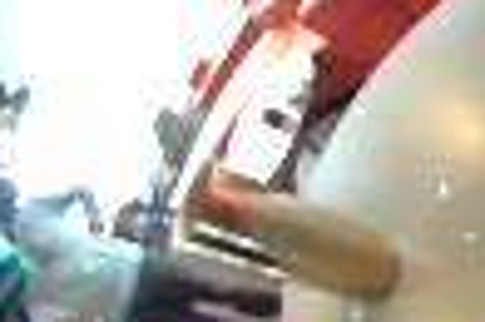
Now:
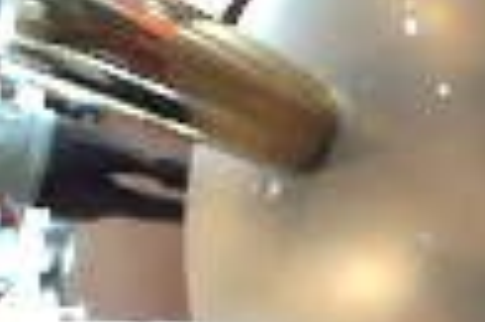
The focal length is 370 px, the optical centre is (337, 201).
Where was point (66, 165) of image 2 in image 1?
[150, 294]
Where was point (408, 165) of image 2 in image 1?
[454, 291]
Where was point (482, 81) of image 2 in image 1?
out of view
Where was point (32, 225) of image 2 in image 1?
out of view
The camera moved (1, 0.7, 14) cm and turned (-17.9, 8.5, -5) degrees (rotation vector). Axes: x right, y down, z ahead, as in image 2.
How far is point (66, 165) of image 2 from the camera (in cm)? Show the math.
Match in image 1: (150, 294)
Lens distortion: too large to triangulate
Estimated depth ≈ 108.5 cm
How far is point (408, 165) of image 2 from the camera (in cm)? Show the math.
Match in image 1: (454, 291)
Lens distortion: too large to triangulate
Estimated depth ≈ 29.6 cm
